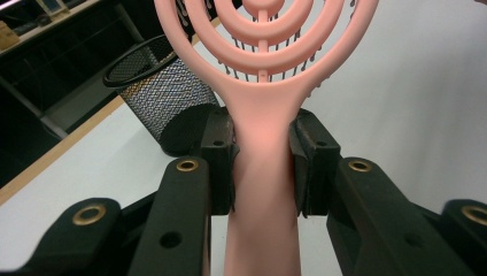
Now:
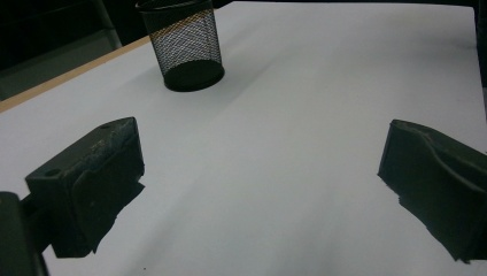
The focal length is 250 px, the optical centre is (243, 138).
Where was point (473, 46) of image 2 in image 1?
out of view
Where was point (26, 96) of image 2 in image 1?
[48, 159]
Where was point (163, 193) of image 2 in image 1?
out of view
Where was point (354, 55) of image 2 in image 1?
[395, 71]
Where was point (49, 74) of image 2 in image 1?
[97, 96]
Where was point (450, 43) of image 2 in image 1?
out of view
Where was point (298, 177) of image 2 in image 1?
out of view
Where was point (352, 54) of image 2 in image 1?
[392, 69]
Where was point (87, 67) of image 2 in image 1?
[101, 114]
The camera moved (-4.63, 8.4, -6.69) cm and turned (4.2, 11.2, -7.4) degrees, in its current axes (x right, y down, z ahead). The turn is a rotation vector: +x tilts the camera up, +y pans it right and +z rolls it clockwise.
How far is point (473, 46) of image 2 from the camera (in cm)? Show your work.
Match in image 1: out of view, so can't triangulate
Estimated depth ≈ 33.2 cm
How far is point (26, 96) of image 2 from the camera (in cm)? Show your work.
Match in image 1: (48, 159)
Lens distortion: small
With the camera's turn undone = (48, 159) rotated by (-4.2, -11.2, 7.4) degrees = (-50, 149)
Disparity in x = -50 − 26 = -76 px
Pixels from centre = -50 − 243 = -293 px
Depth = (focal length × move right − pixels from centre × move ahead) / disparity = (250 × (-4.63) − (-293) × (-6.69)) / (-76) = (-1157.5 − 1960.17) / (-76) = -3117.67 / (-76) = 41.0 cm
